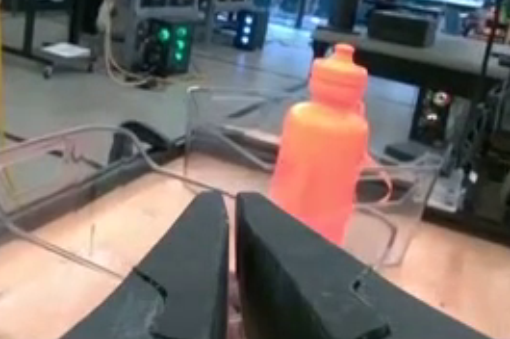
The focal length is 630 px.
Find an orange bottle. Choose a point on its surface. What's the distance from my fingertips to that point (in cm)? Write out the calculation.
Where the fingertips would meet: pixel (230, 214), depth ≈ 11.0 cm
Orange bottle: pixel (324, 143), depth ≈ 52.7 cm
Forward = object depth − fingertip depth = 52.7 − 11.0 = 41.7 cm
Right of the fingertips ≈ 11.8 cm
Down from the fingertips ≈ 1.3 cm
Straight-line distance = √(forward² + right² + down²) = √(41.7² + 11.8² + 1.3²) = 43.4 cm
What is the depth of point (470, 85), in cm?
104.4
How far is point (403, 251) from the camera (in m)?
0.597
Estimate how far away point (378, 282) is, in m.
0.072
